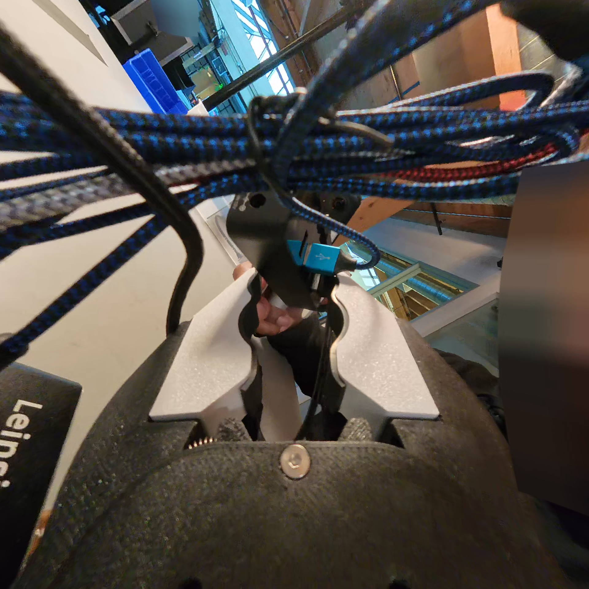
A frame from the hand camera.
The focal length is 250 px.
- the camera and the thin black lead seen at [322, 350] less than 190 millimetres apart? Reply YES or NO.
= NO
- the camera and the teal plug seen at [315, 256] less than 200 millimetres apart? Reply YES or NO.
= YES
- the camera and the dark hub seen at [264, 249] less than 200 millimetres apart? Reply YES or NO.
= YES
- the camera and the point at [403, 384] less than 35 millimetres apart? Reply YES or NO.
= NO
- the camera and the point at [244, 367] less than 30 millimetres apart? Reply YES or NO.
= NO
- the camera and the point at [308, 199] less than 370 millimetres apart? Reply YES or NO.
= YES
